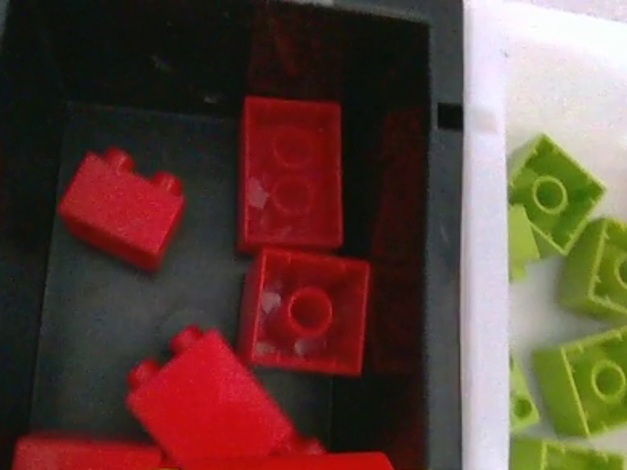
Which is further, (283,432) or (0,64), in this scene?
(283,432)

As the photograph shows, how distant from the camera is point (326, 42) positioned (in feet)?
0.57

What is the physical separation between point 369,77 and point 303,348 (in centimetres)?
8.1

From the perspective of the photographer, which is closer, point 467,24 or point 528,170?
point 467,24

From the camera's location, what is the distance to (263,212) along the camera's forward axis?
0.20m

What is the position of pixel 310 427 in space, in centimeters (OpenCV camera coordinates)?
(-0.1, 6.5, 21.0)

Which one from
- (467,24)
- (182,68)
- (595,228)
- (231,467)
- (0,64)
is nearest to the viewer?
(231,467)

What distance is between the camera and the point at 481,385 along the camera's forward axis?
14.7 cm

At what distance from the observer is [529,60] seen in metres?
0.18

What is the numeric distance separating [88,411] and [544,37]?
0.17 meters

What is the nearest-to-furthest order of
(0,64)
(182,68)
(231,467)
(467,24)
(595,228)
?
(231,467)
(0,64)
(467,24)
(182,68)
(595,228)

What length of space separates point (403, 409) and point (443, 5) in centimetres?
10.4

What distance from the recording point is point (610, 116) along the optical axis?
8.39 inches

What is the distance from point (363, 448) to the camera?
0.586ft

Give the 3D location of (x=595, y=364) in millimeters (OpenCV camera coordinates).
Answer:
(97, 45, 217)

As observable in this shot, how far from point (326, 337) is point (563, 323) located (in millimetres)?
105

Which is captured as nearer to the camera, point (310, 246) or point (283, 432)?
point (283, 432)

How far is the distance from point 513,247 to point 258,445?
103 mm

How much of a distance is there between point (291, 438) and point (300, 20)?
114mm

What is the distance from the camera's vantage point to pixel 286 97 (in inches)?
8.07

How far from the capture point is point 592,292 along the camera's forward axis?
0.22 meters

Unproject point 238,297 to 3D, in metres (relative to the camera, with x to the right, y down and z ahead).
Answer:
(-0.026, 0.022, 0.214)

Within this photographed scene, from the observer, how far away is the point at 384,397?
0.17 m
